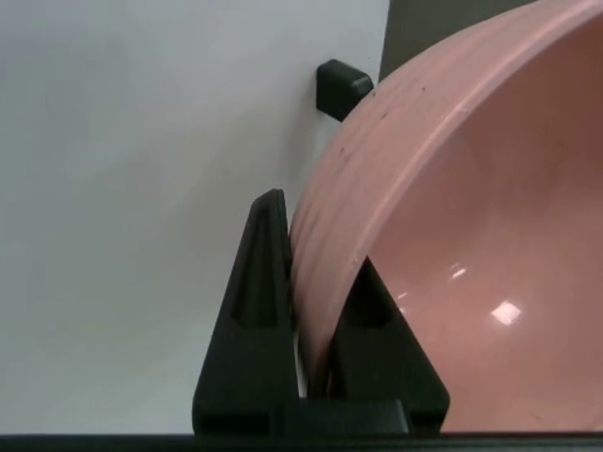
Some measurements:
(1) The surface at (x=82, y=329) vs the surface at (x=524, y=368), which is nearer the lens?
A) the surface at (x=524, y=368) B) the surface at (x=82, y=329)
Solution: A)
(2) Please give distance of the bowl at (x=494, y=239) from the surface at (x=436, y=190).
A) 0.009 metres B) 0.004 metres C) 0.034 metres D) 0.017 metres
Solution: C)
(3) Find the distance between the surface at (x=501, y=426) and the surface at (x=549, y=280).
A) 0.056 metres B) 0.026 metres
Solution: A)
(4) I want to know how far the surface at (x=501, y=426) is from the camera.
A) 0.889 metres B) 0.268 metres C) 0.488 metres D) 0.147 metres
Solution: D)
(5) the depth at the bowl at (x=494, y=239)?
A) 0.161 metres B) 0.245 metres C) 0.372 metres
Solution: A)
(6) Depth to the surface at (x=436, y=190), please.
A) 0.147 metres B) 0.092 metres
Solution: A)
